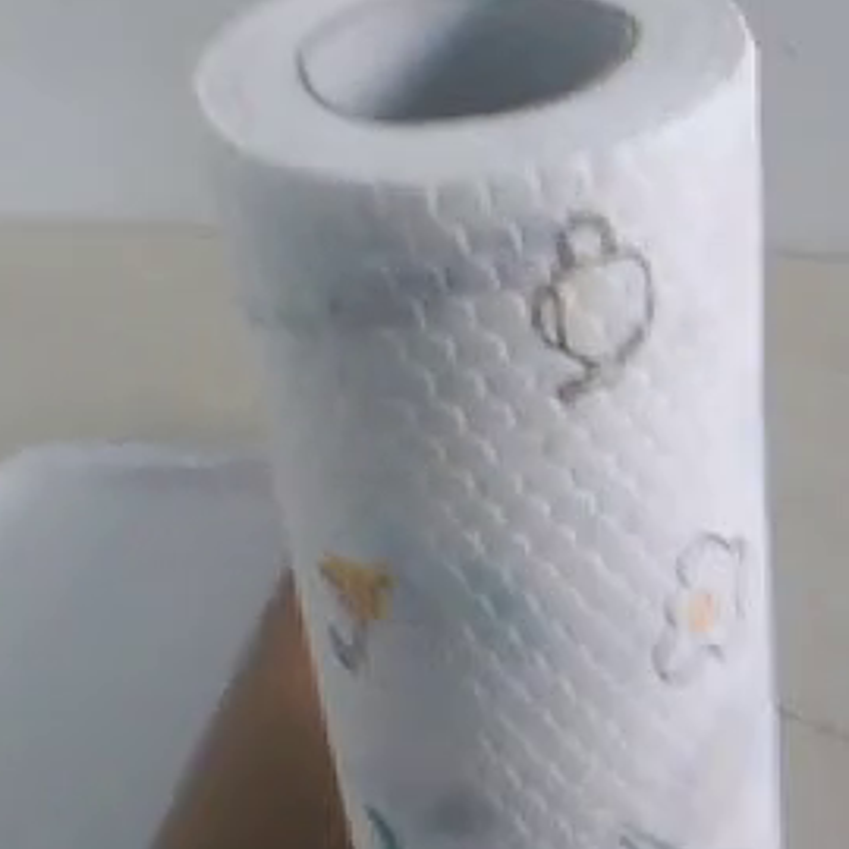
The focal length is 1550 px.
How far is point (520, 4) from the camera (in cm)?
24.8
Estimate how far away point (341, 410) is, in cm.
22.1
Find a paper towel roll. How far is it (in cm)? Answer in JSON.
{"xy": [485, 152], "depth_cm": 20.1}
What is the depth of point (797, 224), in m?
0.634
